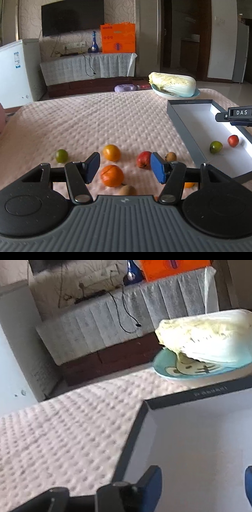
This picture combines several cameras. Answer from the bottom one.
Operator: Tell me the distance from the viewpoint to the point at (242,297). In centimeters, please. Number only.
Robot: 193.9
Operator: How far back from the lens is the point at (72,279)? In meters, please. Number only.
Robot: 2.152
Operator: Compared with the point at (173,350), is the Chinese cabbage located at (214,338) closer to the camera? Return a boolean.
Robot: True
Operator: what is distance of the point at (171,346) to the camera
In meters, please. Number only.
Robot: 0.482
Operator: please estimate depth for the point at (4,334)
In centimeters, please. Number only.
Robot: 174.3
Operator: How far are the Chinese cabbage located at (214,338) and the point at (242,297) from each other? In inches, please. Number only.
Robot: 71.4
